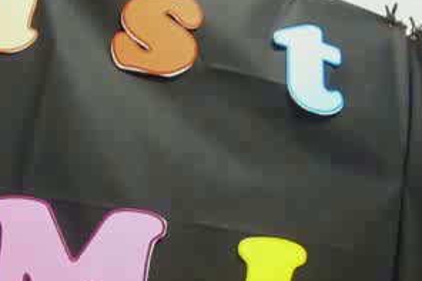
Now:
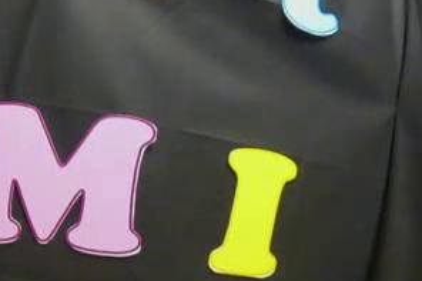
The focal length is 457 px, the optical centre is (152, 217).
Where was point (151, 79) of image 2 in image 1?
[159, 169]
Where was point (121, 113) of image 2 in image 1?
[131, 206]
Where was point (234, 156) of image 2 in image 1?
[244, 245]
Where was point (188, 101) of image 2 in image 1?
[197, 191]
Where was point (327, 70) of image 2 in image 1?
[333, 150]
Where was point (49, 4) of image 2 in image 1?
[56, 91]
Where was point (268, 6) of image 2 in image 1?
[273, 87]
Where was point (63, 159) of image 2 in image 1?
[74, 253]
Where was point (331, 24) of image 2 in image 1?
[336, 102]
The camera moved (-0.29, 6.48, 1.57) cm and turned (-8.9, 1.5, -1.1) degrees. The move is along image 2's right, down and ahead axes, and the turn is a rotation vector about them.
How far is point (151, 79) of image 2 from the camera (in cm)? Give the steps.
In image 1: (159, 169)
Lens distortion: too large to triangulate
Estimated depth ~ 90.6 cm
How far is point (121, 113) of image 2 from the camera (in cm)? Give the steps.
In image 1: (131, 206)
Lens distortion: too large to triangulate
Estimated depth ~ 89.5 cm
